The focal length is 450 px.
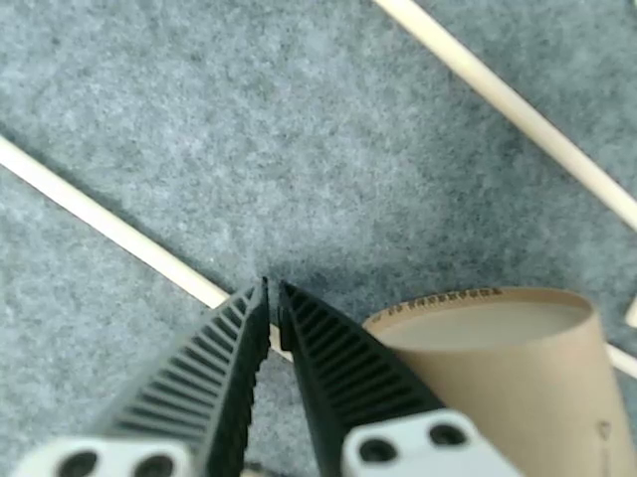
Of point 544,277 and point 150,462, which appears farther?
point 544,277

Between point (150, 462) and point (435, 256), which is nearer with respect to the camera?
point (150, 462)

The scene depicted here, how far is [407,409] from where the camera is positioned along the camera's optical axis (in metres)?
0.080

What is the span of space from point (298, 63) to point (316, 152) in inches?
0.89

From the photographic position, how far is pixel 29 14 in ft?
0.353

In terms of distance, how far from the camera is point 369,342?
9.6 cm

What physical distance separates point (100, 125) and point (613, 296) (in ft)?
0.496

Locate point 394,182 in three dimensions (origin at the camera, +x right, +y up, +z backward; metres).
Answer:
(0.021, 0.016, -0.122)

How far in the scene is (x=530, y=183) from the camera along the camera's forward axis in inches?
4.92

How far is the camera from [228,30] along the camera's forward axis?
0.366 ft

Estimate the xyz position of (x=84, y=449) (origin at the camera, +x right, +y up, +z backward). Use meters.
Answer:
(-0.035, -0.031, -0.067)

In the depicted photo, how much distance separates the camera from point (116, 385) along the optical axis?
0.129m

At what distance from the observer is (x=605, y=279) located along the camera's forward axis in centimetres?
13.3

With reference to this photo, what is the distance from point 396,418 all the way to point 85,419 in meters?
0.098

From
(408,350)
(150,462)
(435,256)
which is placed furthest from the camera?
(435,256)

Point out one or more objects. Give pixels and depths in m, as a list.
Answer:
- nearby brown paper cup (497, 369): 0.085 m
- single wooden chopstick (109, 224): 0.118 m

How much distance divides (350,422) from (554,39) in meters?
0.109

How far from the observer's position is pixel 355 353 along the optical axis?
3.71 inches
